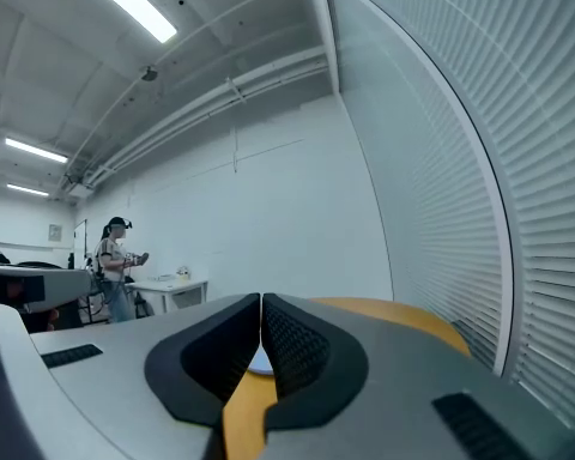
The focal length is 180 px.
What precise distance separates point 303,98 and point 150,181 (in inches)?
106.76

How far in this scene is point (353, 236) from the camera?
61.90 inches

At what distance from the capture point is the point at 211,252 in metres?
1.955

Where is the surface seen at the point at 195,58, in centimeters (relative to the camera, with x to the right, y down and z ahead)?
(-120.8, -233.4, 160.0)

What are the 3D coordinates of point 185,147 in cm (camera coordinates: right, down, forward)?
(-154.1, -121.9, 227.3)

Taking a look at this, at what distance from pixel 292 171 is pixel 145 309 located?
113.50 inches

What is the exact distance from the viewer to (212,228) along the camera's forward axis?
197.8cm

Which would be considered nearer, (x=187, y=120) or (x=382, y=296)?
(x=382, y=296)

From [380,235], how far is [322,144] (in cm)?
103.7

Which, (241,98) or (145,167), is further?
(145,167)

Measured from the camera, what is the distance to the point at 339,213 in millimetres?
1623

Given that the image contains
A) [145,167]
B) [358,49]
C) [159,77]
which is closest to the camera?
[358,49]

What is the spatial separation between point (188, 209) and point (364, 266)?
6.908ft

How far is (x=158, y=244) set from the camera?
2215 millimetres

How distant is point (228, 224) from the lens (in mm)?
1926

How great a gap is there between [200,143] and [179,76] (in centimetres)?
113.7

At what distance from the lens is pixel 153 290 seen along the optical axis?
1457mm

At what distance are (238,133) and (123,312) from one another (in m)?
2.452

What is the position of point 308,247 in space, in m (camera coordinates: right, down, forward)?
(0.193, 0.161, 1.676)

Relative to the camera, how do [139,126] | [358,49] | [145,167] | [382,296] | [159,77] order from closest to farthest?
[358,49], [382,296], [159,77], [139,126], [145,167]

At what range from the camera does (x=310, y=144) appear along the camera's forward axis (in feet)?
5.738

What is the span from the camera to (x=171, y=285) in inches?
63.30

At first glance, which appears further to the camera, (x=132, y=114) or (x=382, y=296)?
(x=132, y=114)
